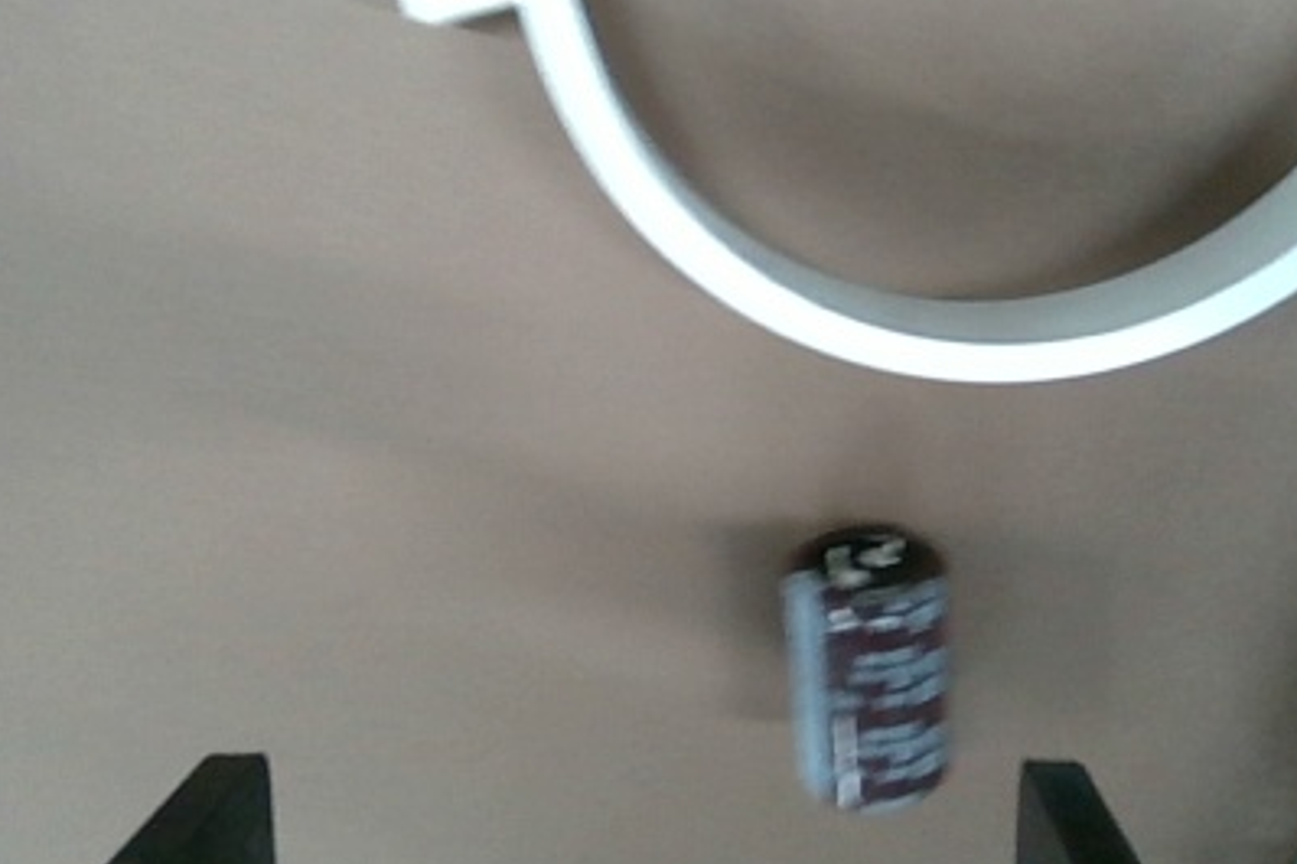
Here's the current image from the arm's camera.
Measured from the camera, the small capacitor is 231 mm away.
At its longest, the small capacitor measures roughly 53 mm.
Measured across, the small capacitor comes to 30 mm.
